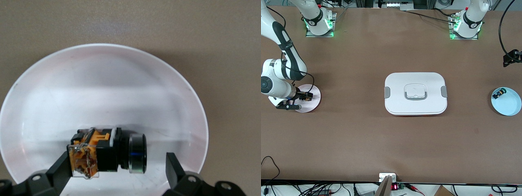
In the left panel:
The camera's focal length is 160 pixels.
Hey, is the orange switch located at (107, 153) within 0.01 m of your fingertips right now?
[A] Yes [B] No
B

